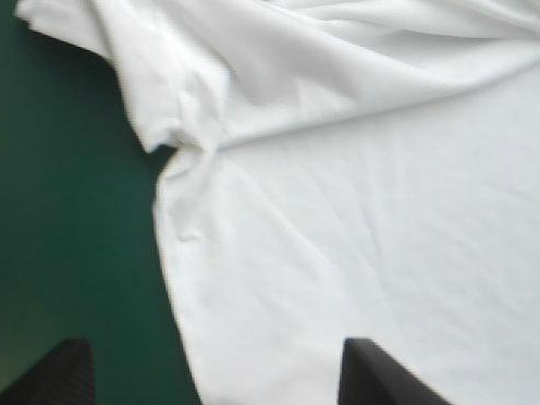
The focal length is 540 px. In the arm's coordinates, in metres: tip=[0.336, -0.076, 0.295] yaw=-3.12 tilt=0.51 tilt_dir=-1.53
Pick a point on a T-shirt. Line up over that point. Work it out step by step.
T-shirt: at (363, 184)
Going straight down, the gripper lands at: (221, 335)
Offset right in the picture: about 0.094 m
Offset up in the picture: about 0.093 m
Picture right, in the arm's axes = (cos(yaw), sin(yaw)) = (cos(-3.12), sin(-3.12)) = (-1.000, -0.022)
Picture up, in the arm's axes = (-sin(yaw), cos(yaw)) = (0.022, -1.000)
Move = offset right * picture right + offset up * picture up = 0.094 * (-1.000, -0.022) + 0.093 * (0.022, -1.000) = (-0.092, -0.095) m
Target = tip + move = (0.336, -0.076) + (-0.092, -0.095) = (0.244, -0.171) m
Length of the move = sqrt((-0.092)^2 + (-0.095)^2) = 0.132 m
Lined up before moving (within 0.02 m)? 0.132 >= 0.02, so no
